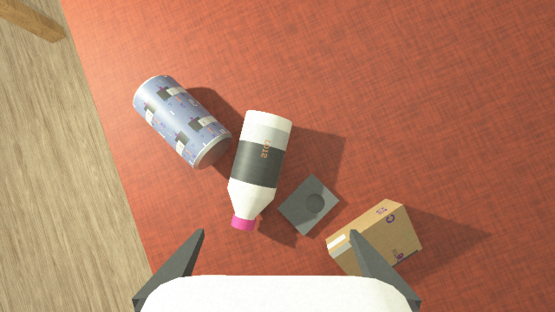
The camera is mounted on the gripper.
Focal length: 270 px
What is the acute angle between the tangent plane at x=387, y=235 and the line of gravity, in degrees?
50 deg.
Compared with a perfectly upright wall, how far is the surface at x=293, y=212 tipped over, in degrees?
90 deg.
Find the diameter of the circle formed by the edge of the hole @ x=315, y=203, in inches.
1.0 inches.
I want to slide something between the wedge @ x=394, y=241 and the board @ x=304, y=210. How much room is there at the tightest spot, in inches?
0.9 inches.
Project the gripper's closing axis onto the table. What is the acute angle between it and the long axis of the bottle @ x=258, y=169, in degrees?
76 deg.
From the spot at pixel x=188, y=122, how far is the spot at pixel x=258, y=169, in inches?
4.0 inches.
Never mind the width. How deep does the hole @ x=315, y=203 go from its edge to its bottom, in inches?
0.2 inches.
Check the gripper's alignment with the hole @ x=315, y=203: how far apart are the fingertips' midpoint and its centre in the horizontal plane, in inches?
1.1 inches.
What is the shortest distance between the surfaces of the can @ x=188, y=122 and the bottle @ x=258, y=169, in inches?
0.5 inches.
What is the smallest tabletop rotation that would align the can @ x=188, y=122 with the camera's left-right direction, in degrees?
44 deg.
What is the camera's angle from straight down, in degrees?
8 deg.
